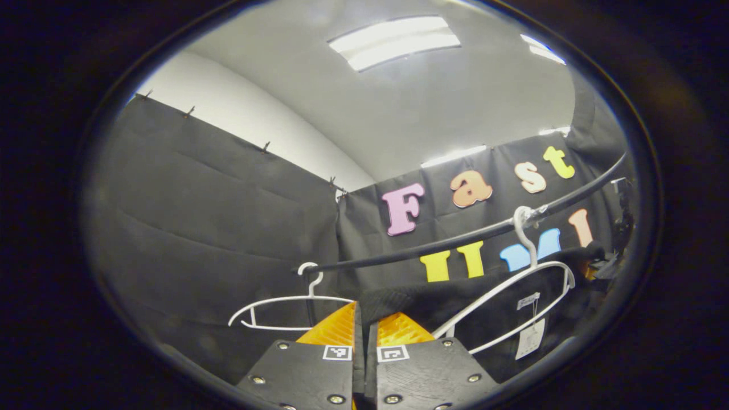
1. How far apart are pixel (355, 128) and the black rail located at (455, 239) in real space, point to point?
About 2375 mm apart.
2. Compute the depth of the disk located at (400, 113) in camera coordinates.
I can't tell, because I don't see any disk.
